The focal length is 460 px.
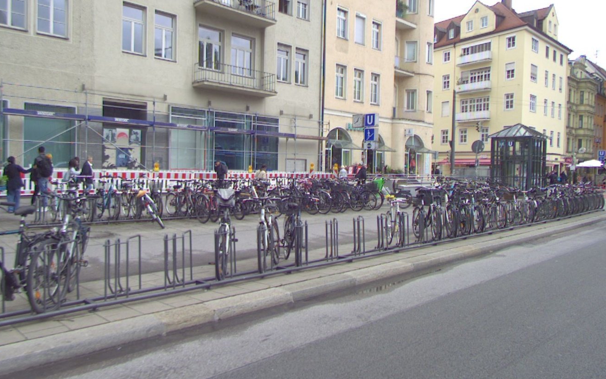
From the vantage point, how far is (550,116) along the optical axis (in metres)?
60.7

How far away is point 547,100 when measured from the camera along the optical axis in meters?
60.0

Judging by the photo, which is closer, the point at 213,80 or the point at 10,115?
the point at 10,115

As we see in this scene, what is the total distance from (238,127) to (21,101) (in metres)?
10.1

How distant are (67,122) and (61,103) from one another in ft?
2.92

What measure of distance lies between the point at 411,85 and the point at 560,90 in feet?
116

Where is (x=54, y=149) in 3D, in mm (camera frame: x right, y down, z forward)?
(-10419, -1592, 18128)

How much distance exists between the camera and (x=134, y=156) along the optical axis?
20.4 meters

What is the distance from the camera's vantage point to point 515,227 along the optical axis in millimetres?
12529

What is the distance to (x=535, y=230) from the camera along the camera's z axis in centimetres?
1208

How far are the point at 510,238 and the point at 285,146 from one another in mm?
18087

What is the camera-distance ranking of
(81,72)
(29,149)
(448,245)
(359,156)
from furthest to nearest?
1. (359,156)
2. (81,72)
3. (29,149)
4. (448,245)

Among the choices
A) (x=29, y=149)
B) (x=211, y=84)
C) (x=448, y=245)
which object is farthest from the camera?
(x=211, y=84)

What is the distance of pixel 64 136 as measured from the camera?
726 inches

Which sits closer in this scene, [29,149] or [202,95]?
[29,149]

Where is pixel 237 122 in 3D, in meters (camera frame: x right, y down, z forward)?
(-3.75, -3.63, 25.39)

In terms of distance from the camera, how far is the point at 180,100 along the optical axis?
22.0 m

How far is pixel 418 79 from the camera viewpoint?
37738mm

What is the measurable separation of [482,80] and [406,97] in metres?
24.8

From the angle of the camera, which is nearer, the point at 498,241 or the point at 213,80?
the point at 498,241

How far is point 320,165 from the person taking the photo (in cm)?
2954

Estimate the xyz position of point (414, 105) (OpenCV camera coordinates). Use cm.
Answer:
(894, -657, 3808)

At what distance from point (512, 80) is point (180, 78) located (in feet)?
151
